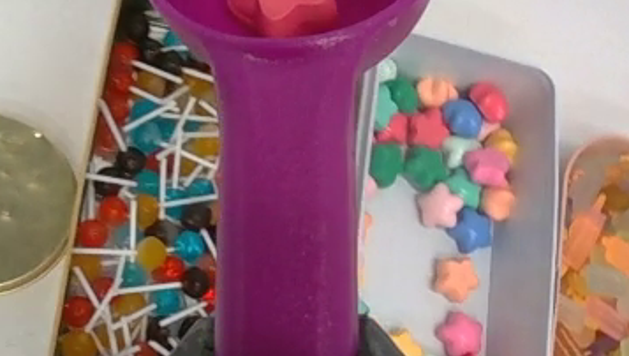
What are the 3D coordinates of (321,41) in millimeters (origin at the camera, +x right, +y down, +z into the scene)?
(1, -21, 121)

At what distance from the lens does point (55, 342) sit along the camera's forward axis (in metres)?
0.322

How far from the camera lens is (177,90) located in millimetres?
369

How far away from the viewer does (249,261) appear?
11.6cm

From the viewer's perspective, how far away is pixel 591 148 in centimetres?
40.5

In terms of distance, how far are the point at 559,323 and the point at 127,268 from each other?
216 mm

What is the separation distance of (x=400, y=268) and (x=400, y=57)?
106mm

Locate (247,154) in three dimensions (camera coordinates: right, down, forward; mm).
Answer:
(-11, -4, 120)

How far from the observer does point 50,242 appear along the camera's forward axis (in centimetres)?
33.6

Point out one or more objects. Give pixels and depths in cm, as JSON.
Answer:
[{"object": "white tray", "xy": [524, 113], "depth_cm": 40.0}, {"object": "purple scoop", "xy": [288, 148], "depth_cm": 12.0}]

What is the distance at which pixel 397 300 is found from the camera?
0.385 m

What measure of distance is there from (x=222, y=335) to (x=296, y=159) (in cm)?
3.0

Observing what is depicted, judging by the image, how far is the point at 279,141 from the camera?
12.0 centimetres

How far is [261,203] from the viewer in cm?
11.8
